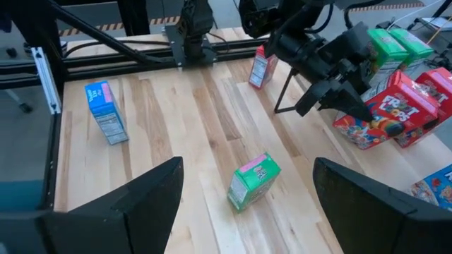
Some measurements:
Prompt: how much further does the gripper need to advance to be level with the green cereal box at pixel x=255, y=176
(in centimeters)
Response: 22.8 cm

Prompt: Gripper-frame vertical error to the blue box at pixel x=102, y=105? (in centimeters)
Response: down by 5.3 cm

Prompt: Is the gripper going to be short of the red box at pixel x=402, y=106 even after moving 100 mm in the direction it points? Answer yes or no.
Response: yes

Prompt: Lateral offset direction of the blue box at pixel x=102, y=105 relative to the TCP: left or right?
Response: left

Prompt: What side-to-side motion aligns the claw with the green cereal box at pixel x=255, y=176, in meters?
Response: right by 0.032 m

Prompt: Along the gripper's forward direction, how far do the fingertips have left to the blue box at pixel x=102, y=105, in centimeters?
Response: 31.8 cm

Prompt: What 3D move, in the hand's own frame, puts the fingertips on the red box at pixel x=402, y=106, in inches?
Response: right by 9.2 in / down by 1.0 in / forward by 8.4 in

